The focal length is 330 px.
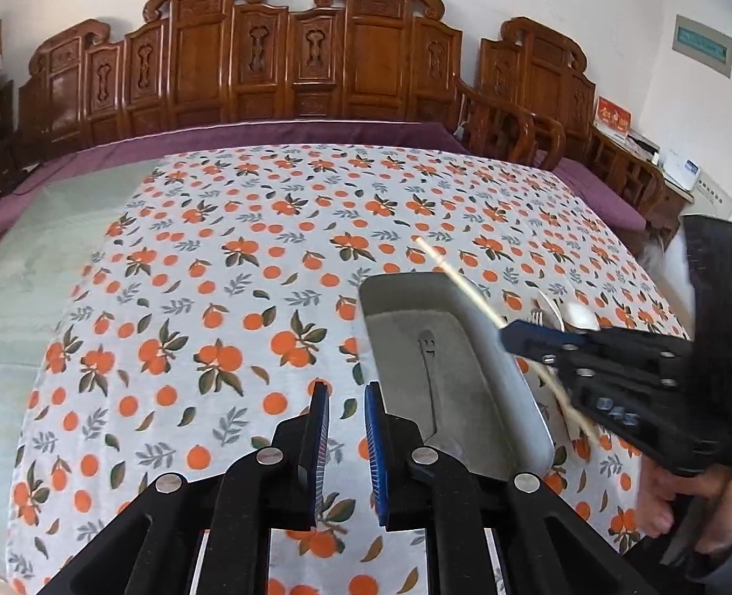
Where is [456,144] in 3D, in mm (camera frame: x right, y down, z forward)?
(335, -560, 1094)

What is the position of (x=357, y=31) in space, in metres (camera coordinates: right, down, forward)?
(-0.017, -1.045, 0.992)

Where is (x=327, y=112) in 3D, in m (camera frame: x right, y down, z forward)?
(-0.141, -0.732, 1.162)

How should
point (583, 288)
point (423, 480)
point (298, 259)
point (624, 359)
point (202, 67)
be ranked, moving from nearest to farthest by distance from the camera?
point (423, 480) < point (624, 359) < point (298, 259) < point (583, 288) < point (202, 67)

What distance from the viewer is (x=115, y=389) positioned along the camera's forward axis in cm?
23.8

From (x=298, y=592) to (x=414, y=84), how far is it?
1.475 meters

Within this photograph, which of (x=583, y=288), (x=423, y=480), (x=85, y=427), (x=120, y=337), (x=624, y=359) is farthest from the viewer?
(x=583, y=288)

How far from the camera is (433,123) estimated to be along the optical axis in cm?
120.7

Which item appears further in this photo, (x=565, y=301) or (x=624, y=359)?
(x=565, y=301)

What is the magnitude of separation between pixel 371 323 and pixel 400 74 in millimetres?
1216

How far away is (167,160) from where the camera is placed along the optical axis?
1.896 feet

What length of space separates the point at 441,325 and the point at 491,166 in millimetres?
552

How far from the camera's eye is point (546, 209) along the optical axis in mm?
597

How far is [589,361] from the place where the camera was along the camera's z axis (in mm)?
136

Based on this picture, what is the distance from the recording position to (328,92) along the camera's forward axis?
43.88 inches

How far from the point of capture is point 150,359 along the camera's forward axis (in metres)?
0.268

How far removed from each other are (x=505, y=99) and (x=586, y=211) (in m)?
0.897

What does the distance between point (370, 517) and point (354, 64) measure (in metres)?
1.381

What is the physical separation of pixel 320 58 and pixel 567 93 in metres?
1.185

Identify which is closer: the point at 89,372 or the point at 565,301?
the point at 89,372

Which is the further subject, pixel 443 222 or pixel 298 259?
pixel 443 222

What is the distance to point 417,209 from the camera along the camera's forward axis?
1.658 feet

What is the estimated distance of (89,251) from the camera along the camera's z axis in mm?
363
